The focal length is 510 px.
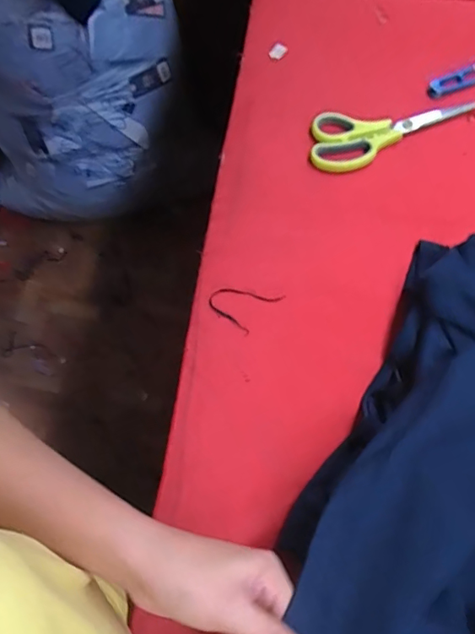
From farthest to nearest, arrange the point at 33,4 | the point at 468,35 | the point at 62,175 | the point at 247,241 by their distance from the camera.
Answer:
the point at 62,175 > the point at 33,4 > the point at 468,35 > the point at 247,241

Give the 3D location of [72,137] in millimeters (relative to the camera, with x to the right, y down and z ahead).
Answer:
(-394, -401, 1329)

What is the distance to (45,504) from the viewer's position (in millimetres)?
281

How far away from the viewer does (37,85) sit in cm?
123.2

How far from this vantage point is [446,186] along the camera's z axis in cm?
54.4

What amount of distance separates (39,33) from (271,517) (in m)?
1.143

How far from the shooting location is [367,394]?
437mm

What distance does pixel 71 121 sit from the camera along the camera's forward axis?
1.297 meters

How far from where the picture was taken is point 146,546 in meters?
0.270

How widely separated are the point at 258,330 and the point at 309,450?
12.2 cm

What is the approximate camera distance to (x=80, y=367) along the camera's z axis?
1.386m

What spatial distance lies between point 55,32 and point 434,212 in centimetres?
96.6

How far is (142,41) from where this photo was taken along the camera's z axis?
4.260 ft

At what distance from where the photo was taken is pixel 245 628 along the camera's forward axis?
0.244m

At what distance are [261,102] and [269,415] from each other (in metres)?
0.353

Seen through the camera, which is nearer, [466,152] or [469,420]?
[469,420]

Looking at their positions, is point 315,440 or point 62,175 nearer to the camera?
point 315,440

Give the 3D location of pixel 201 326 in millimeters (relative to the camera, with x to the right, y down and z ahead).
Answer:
(-34, 16, 478)

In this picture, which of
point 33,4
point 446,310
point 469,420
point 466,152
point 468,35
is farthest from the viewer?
point 33,4

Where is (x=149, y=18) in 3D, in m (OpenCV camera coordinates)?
(-0.198, -0.640, 1.311)

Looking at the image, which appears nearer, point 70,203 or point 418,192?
point 418,192

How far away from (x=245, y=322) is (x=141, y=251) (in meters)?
1.122

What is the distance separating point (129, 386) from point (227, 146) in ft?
3.053
